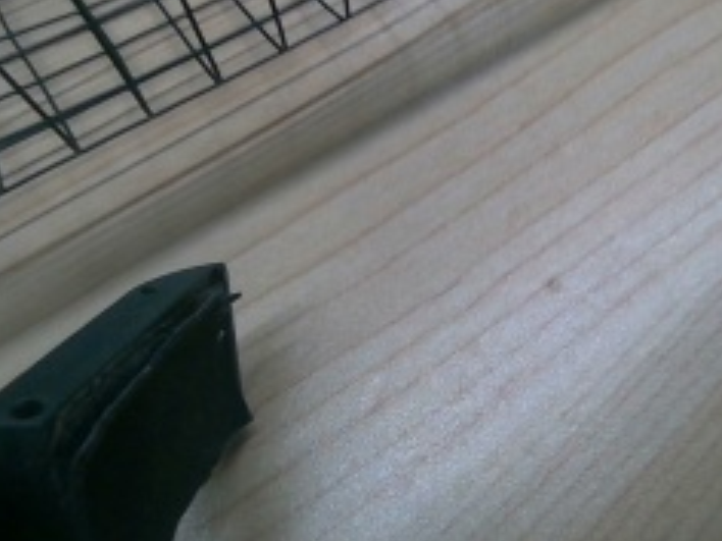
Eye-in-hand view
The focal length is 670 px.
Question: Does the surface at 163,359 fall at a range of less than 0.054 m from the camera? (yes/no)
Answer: no

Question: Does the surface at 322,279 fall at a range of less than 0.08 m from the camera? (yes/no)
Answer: no

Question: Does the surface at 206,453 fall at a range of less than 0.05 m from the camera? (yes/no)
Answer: no

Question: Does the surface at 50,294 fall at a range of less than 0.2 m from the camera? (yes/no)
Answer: yes

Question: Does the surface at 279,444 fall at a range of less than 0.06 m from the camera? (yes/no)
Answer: no

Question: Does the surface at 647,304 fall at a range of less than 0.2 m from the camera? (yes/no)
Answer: yes

